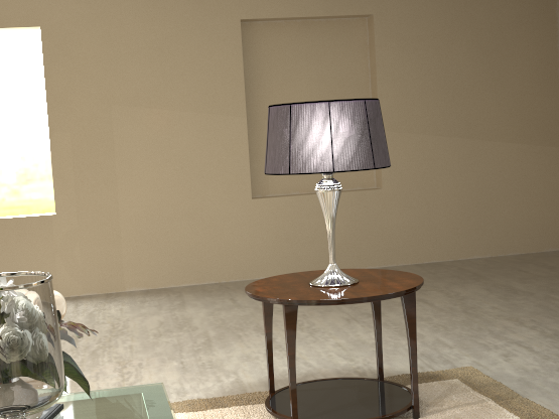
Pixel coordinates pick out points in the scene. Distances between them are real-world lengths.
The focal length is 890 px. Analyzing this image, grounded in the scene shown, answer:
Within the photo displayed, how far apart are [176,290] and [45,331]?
4664mm

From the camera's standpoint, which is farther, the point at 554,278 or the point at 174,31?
the point at 174,31

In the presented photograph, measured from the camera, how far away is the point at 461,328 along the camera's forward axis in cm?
472

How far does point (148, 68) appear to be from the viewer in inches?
255

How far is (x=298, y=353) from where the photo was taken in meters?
4.41

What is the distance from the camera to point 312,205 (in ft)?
22.3

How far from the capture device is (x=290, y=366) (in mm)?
3153

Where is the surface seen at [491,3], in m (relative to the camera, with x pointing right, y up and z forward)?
(1.66, 1.61, 7.02)

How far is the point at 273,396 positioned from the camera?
11.5ft

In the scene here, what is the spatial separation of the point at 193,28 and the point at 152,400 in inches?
106

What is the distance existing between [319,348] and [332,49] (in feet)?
10.2

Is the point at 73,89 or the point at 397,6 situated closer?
the point at 73,89

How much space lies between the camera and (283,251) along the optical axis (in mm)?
6785

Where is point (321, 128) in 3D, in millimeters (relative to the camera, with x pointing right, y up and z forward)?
(148, 284, 3127)

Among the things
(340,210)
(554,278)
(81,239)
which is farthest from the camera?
(340,210)

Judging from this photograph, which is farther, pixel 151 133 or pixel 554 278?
pixel 151 133

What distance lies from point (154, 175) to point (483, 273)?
97.7 inches

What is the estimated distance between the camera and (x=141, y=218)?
21.4 ft

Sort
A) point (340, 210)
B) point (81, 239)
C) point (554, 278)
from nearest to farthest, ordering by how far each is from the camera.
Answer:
point (554, 278) → point (81, 239) → point (340, 210)

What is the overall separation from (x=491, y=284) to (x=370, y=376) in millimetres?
2273

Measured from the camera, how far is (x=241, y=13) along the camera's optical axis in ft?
21.6

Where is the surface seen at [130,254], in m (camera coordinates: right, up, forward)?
(-1.10, -0.33, 6.53)

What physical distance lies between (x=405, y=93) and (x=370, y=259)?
1.31 m
